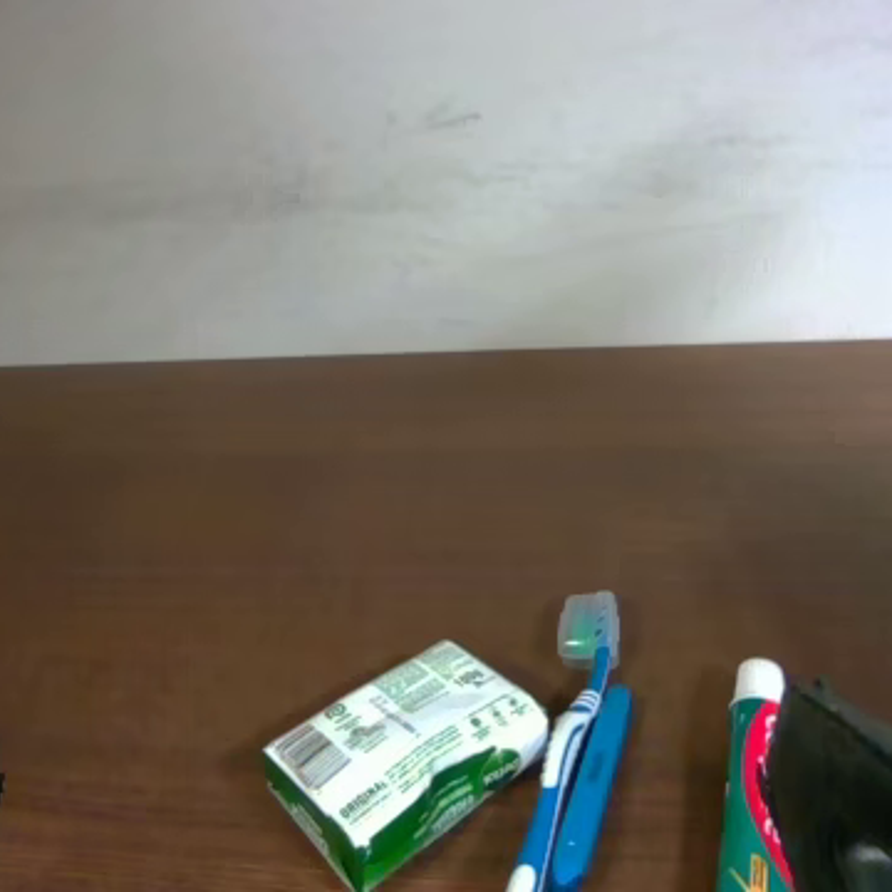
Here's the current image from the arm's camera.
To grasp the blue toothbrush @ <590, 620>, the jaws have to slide right.
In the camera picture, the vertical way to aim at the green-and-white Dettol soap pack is down.
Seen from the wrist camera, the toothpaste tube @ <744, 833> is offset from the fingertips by 110mm right.
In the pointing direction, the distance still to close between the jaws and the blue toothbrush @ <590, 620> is 197mm.
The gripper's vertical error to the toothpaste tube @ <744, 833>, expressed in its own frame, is 141mm down.
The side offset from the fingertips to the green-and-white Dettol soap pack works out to 4mm right.
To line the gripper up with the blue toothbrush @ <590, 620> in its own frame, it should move 85mm right and 139mm down.
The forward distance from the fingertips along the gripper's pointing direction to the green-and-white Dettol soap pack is 117mm.
